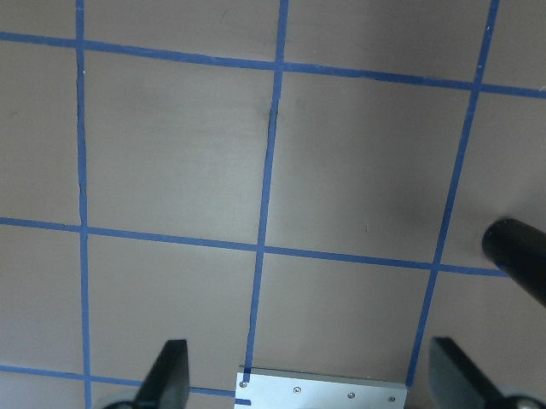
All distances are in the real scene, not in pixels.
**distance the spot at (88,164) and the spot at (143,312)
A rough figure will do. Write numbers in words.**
twenty-two centimetres

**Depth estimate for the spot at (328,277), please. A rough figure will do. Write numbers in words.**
fifty-five centimetres

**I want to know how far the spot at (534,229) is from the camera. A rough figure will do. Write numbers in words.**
forty-eight centimetres

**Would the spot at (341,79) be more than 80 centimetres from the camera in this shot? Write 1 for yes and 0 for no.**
0

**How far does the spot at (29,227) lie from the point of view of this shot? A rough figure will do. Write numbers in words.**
fifty-four centimetres

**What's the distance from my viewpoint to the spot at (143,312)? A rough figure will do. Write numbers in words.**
fifty-seven centimetres

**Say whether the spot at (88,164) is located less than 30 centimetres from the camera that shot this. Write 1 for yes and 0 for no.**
0

